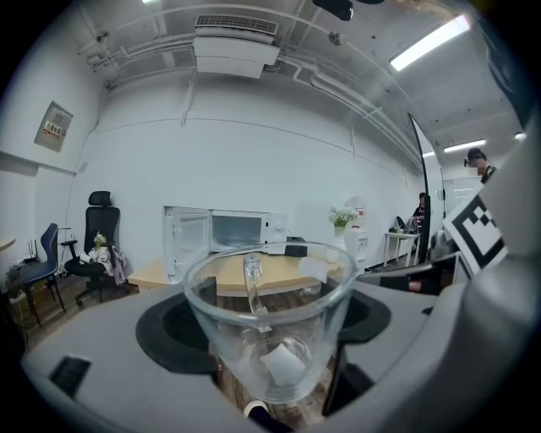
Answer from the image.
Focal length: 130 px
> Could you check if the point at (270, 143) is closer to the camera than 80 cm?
no
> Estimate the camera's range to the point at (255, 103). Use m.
It's roughly 1.470 m from the lens.
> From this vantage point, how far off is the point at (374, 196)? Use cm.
Looks like 205.7 cm.
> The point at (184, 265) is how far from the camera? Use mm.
Its depth is about 385 mm.
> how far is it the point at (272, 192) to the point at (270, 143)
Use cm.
My estimate is 66.0 cm.
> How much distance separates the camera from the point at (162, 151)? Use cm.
Approximately 116.2 cm.
